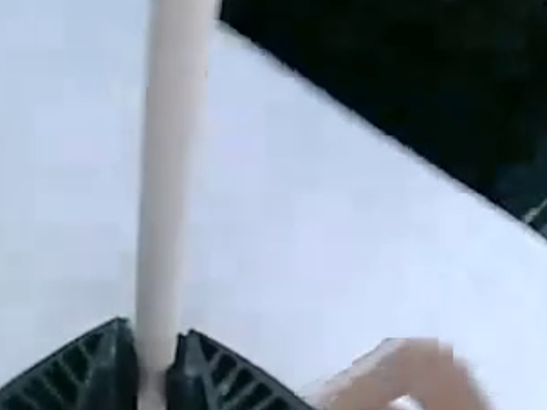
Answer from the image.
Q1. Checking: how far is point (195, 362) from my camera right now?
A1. The depth is 12.6 cm.

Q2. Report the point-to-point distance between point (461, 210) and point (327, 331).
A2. It comes to 11.7 cm.

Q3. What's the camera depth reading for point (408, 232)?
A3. The camera is 45.8 cm from point (408, 232).

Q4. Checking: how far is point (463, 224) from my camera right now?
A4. Maybe 47.0 cm.

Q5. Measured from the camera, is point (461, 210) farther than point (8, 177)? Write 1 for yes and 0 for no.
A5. 1

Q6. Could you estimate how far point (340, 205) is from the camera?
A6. I'd estimate 45.7 cm.

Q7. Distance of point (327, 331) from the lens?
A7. Close to 40.9 cm.

